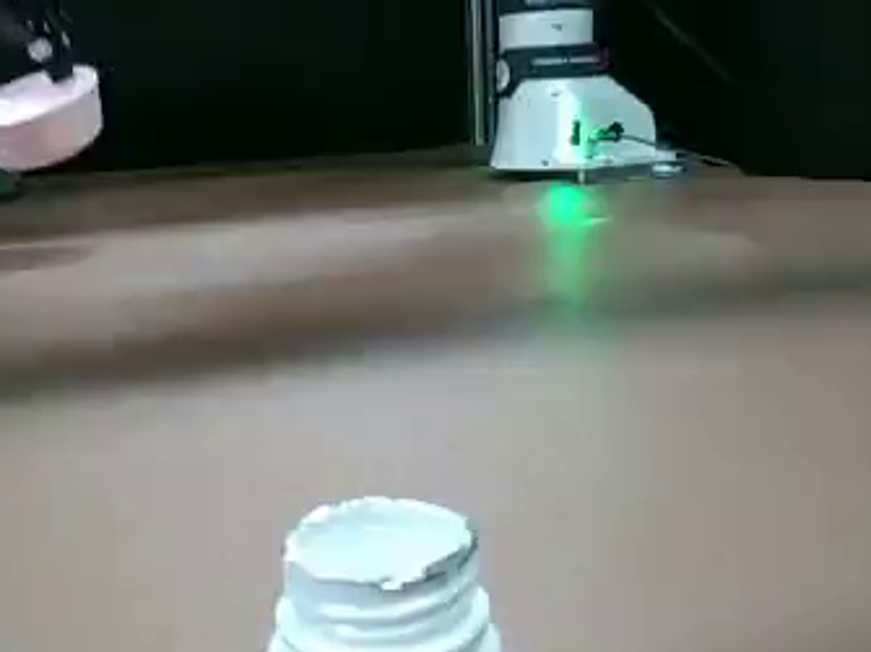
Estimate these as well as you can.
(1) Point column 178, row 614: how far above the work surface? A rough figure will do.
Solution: approximately 0 centimetres
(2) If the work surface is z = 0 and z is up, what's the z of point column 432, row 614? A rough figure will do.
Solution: approximately 5 centimetres
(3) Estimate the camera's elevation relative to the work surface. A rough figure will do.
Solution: approximately 12 centimetres
